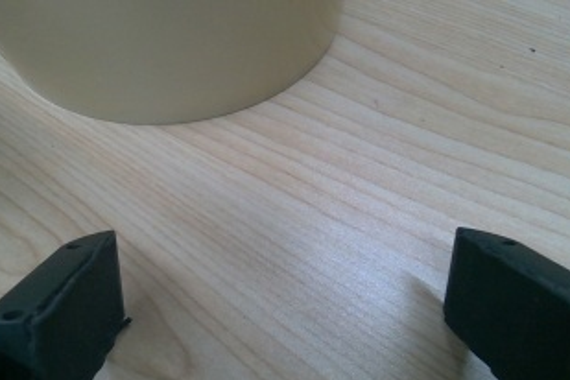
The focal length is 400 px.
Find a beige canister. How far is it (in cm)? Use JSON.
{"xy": [130, 59], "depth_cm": 10.7}
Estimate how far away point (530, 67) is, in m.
0.144
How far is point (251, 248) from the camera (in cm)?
11.0
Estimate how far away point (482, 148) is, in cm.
12.6
